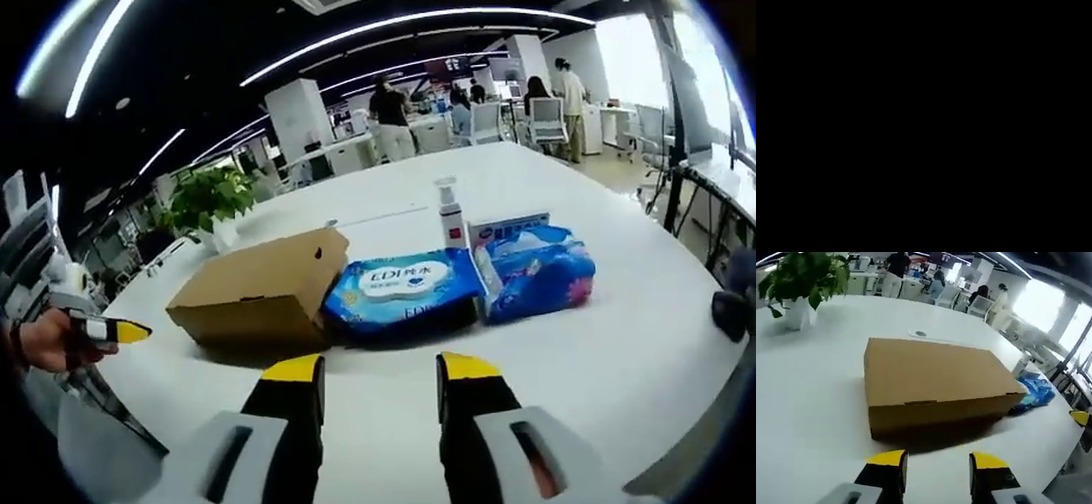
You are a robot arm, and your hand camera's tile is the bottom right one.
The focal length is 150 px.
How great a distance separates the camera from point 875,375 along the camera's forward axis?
19.2 cm

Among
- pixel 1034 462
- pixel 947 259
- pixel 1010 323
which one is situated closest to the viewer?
pixel 1034 462

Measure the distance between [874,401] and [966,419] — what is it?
161 mm

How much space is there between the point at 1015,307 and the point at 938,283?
2.984m

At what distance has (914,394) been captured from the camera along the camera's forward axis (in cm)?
18.4

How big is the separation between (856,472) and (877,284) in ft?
9.905

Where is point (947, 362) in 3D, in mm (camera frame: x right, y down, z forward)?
(39, -25, 253)

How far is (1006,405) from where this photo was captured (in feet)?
0.855

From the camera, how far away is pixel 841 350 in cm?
35.6

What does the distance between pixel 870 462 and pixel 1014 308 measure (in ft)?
16.753

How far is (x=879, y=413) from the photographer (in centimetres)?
16.8

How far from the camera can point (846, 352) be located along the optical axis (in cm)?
35.6

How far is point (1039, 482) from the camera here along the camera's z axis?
187mm

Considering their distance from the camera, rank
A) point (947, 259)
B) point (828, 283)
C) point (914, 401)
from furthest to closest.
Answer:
1. point (947, 259)
2. point (828, 283)
3. point (914, 401)

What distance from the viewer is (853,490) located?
0.176 ft

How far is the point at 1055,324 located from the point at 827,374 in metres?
4.674

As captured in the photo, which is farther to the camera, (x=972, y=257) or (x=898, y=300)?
(x=972, y=257)

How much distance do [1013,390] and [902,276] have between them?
8.886ft

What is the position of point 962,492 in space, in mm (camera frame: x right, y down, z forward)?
(53, 170, 173)

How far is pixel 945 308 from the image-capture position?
1.022m

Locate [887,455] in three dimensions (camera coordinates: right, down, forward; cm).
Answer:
(-2.7, 5.4, 9.7)

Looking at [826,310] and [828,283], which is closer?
[828,283]

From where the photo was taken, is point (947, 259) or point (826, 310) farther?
point (947, 259)
